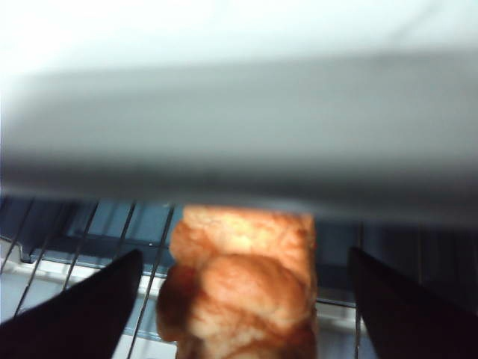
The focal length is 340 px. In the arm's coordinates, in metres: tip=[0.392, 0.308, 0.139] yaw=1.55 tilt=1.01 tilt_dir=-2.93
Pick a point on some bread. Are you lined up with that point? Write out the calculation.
Bread: pixel (243, 292)
Going straight down, the gripper lands at: (247, 259)
Gap right in the image ≈ 0.004 m
Gap up in the image ≈ -0.017 m
Image right, in the arm's axes = (cos(yaw), sin(yaw)) = (cos(1.55), sin(1.55)) = (0.021, 1.000)
Image up, in the arm's axes = (-sin(yaw), cos(yaw)) = (-1.000, 0.021)
Move = gap right × image right + gap up × image up = 0.004 × (0.021, 1.000) + (-0.017) × (-1.000, 0.021) = (0.017, 0.004) m
Goal = tip + move = (0.392, 0.308) + (0.017, 0.004) = (0.409, 0.312) m
Length of the move = √(0.017² + 0.004²) = 0.017 m
Lined up (within 0.02 m)? 0.017 < 0.02, so yes
